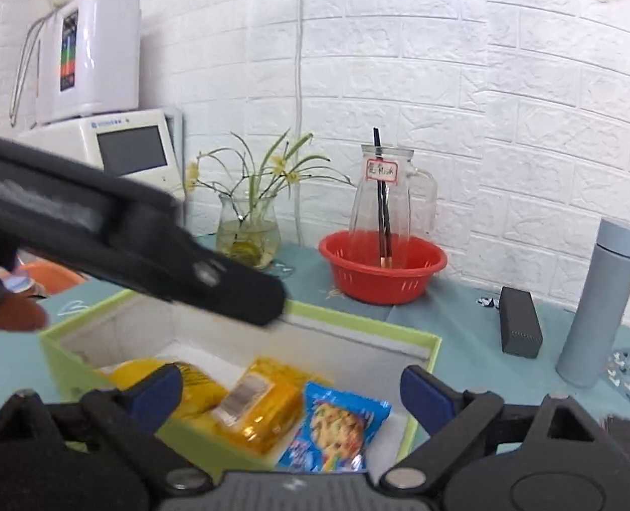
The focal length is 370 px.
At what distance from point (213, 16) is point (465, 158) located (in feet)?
1.905

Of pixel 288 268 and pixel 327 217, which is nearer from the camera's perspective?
pixel 288 268

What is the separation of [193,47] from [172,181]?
308 mm

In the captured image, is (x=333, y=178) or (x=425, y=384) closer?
(x=425, y=384)

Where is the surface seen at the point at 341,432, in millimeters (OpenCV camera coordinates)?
(20, 128, 249)

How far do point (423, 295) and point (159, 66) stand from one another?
0.766 metres

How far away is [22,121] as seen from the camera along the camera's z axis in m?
0.785

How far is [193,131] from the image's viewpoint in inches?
30.02

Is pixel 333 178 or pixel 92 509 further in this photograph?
pixel 333 178

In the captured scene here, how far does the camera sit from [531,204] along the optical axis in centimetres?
50.9

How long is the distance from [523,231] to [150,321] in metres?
0.540

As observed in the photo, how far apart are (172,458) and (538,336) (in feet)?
1.459

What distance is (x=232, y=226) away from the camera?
0.611 meters

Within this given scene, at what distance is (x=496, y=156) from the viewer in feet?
1.695

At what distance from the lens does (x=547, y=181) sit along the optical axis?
1.600ft

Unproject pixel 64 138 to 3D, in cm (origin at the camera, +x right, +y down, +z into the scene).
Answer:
(-50.5, -24.9, 61.2)

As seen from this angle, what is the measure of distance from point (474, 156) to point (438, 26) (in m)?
0.220

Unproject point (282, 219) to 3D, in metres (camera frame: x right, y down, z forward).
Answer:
(-0.063, -0.070, 0.729)

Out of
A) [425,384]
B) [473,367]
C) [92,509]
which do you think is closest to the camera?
[92,509]

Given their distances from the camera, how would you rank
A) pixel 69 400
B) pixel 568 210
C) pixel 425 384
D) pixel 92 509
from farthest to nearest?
pixel 568 210 > pixel 69 400 > pixel 425 384 > pixel 92 509

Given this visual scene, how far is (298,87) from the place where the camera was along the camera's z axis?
63.0 cm

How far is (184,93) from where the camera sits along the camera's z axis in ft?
2.447

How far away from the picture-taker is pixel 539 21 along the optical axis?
1.349ft
